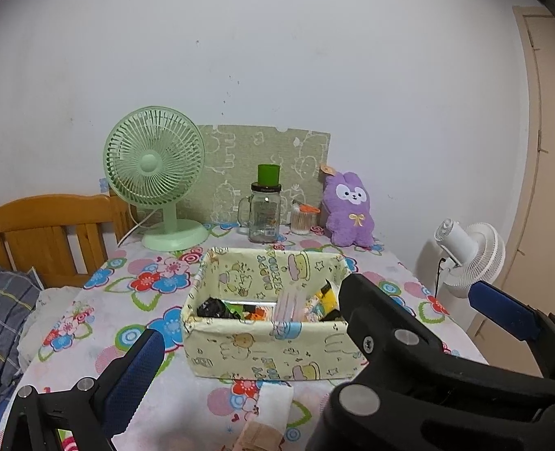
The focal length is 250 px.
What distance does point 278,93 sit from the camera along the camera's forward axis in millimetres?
619

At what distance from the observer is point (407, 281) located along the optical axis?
48.9 cm

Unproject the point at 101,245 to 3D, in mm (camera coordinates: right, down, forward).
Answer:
(-559, 45, 655)

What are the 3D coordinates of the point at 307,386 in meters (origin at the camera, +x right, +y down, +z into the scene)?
(0.036, 0.182, 0.243)

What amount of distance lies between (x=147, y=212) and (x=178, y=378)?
0.55 meters

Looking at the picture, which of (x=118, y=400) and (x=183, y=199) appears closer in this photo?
(x=118, y=400)

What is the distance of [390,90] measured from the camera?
0.64 m

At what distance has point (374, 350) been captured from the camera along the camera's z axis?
60 mm

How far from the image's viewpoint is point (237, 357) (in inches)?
8.84

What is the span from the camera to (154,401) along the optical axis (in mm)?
199

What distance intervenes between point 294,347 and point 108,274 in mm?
409

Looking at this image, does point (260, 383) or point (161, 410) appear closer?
point (161, 410)

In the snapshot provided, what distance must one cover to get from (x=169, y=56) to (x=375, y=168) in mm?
684

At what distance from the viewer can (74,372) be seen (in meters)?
0.20

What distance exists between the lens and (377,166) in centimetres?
72.5

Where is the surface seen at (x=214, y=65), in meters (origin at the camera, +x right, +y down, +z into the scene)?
(-0.162, -0.438, 0.565)

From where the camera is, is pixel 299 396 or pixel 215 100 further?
pixel 215 100

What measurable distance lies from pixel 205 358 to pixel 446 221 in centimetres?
82.2

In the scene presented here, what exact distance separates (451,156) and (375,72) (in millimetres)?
413

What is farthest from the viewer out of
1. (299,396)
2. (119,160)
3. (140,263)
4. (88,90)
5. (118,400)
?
(88,90)

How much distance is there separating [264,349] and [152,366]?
0.510 ft

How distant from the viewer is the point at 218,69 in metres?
0.57

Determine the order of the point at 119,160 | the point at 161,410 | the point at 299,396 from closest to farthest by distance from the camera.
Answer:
1. the point at 161,410
2. the point at 299,396
3. the point at 119,160
